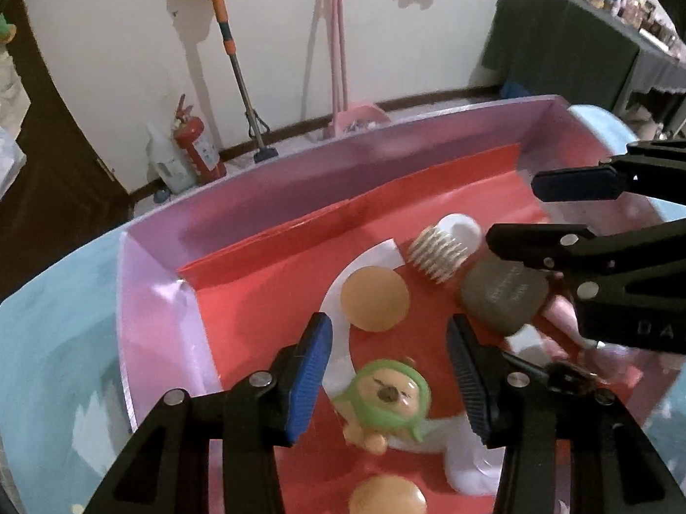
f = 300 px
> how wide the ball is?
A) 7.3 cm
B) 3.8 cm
B) 3.8 cm
